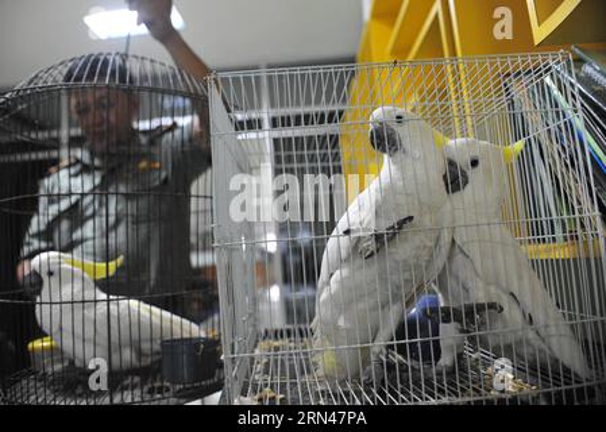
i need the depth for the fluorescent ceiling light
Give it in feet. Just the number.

10.9

